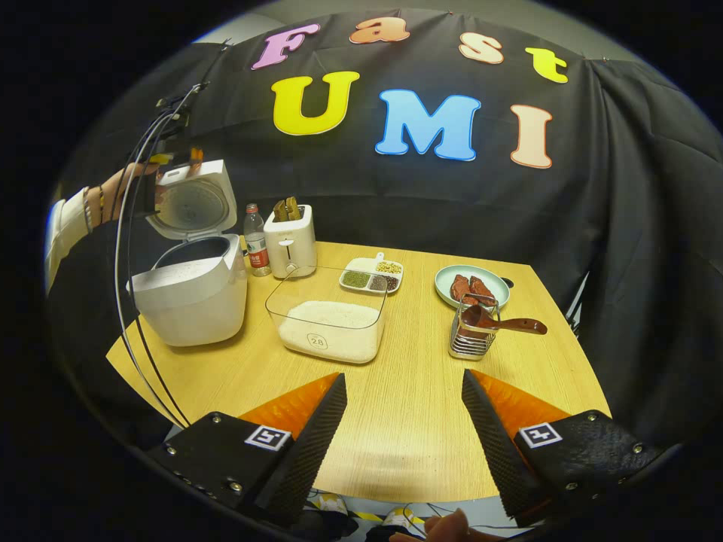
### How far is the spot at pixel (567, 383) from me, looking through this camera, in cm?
27.6 centimetres.

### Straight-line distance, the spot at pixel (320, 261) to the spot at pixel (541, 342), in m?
0.641 metres.

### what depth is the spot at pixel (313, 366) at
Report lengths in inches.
15.3 inches.

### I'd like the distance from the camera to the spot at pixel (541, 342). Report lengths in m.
0.390 metres.

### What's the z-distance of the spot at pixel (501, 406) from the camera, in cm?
8.4 centimetres.

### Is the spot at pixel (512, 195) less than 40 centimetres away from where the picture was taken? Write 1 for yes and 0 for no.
0

